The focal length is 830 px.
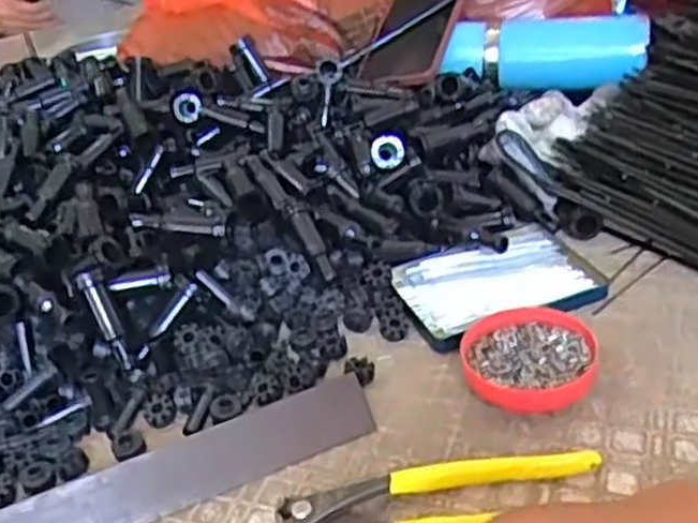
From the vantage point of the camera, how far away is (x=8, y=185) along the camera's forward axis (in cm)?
66.3

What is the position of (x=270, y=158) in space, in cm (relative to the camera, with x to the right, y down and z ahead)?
(-6.3, -8.3, 66.6)

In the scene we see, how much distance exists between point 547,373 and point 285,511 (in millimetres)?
177

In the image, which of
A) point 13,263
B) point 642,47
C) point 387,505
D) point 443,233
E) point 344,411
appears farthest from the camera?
point 642,47

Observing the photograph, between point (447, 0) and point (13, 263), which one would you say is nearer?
point (13, 263)

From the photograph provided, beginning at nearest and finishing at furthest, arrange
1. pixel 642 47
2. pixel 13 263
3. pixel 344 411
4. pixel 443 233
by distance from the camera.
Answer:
pixel 344 411 → pixel 13 263 → pixel 443 233 → pixel 642 47

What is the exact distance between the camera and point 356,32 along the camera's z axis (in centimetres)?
83.2

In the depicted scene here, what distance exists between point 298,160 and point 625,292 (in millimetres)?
275

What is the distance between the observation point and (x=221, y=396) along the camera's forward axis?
0.514m

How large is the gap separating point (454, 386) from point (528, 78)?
412 millimetres

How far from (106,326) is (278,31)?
401mm

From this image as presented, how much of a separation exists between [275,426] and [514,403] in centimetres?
13.7

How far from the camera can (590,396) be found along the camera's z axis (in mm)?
488

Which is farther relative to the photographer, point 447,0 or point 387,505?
point 447,0

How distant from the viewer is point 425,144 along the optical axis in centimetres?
67.9

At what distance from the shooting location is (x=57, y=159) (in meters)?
0.667

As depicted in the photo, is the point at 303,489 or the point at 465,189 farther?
the point at 465,189

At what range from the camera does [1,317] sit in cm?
54.0

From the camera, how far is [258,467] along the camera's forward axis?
0.469 m

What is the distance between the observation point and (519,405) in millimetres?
477

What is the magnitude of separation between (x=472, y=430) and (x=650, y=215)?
24.0 cm

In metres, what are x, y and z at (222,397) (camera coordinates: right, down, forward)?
(-0.078, 0.084, 0.513)

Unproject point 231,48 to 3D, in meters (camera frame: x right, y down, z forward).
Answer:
(-0.115, -0.208, 0.809)
